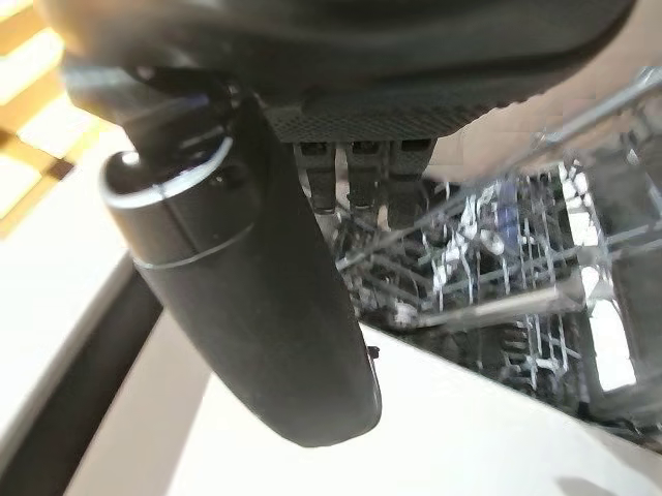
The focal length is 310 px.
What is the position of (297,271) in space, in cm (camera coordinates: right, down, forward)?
(-0.6, 0.3, 6.1)

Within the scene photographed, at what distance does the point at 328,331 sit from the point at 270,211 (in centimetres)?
3.1

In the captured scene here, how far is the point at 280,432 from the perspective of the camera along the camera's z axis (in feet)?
0.276

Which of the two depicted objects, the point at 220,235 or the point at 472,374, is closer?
the point at 220,235

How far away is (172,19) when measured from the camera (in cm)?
3.8

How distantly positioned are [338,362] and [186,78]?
63 millimetres

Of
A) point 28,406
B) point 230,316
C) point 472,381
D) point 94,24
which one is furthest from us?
point 472,381

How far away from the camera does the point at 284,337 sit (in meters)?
0.065

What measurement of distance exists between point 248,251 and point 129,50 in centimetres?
3.2

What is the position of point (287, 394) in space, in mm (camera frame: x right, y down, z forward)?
(-10, 32, 73)

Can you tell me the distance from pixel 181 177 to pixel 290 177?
1.9cm

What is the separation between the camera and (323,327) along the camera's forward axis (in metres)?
0.068

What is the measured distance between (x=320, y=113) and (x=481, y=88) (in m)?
0.028

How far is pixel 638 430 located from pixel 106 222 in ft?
1.755

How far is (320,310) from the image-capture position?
0.067 metres

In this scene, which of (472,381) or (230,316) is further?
(472,381)

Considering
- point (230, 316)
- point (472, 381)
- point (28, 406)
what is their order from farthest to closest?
point (472, 381) > point (28, 406) > point (230, 316)

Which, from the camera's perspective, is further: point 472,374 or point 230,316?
point 472,374

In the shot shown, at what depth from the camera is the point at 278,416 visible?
7.8cm

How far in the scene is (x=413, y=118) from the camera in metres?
0.063

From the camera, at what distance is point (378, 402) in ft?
0.309

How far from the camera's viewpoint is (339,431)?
0.279 feet

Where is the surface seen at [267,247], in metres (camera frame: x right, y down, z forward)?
(-0.011, -0.002, 0.055)
